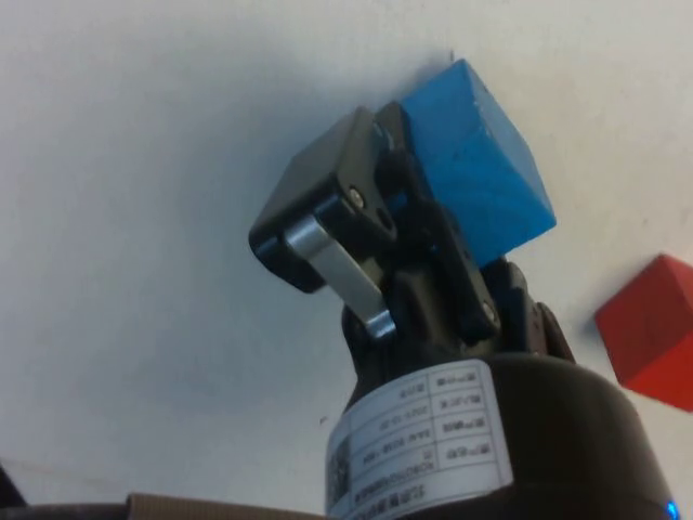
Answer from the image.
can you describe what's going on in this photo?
a black robotic gripper with a white printed label reaches over a pale surface, with a blue block at its fingers. a red block sits off to the right, partly cut off by the edge of the photo.
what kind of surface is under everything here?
it's a plain, whitish surface.
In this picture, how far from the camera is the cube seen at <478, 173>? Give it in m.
0.224 m
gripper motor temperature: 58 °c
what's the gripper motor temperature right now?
58 °c
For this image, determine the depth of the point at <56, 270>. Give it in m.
0.343 m
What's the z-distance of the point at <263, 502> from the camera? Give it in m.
0.496 m
